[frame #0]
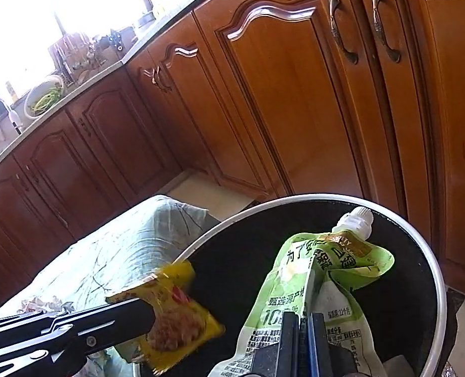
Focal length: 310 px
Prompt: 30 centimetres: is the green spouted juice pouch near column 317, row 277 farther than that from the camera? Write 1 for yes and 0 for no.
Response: 0

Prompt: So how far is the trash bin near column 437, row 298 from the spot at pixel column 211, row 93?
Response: 84.7 centimetres.

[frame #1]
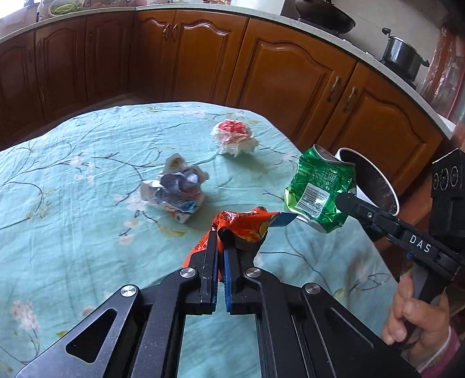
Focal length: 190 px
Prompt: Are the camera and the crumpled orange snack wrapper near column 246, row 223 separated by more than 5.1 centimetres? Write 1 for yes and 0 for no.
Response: 1

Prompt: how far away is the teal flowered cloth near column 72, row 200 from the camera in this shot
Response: 16.4 centimetres.

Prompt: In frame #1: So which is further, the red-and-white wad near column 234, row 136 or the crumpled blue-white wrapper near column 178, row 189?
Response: The red-and-white wad.

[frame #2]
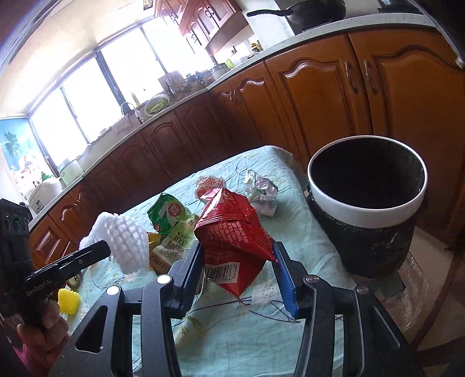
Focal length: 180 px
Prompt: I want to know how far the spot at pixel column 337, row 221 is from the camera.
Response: 19.8 centimetres.

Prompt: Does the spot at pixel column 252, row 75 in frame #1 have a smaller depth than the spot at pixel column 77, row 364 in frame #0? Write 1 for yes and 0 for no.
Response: 0

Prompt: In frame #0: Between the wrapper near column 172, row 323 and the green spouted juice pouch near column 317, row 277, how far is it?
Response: 8.3 centimetres.

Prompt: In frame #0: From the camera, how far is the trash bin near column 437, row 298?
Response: 11.9 centimetres.

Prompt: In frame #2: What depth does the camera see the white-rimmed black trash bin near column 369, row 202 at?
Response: 28.8 centimetres.

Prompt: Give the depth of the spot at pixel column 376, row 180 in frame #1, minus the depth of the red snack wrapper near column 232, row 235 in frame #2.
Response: 28.8 centimetres.

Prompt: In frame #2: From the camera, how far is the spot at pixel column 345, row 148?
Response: 28.2 centimetres.

